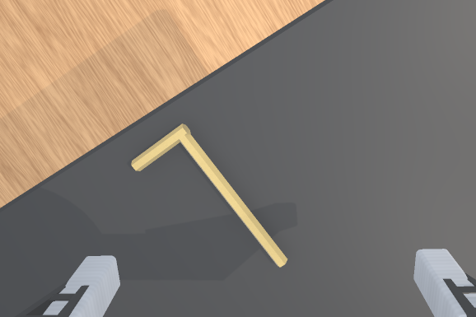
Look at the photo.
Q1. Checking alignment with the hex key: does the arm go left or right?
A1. left

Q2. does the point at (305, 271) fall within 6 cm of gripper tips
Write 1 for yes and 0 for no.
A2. 0

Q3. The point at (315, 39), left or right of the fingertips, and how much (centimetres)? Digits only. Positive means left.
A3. -2

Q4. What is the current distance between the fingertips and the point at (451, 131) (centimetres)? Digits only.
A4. 10

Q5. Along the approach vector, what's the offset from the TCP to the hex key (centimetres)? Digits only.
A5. 5

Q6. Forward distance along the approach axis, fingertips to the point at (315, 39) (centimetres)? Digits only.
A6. 6

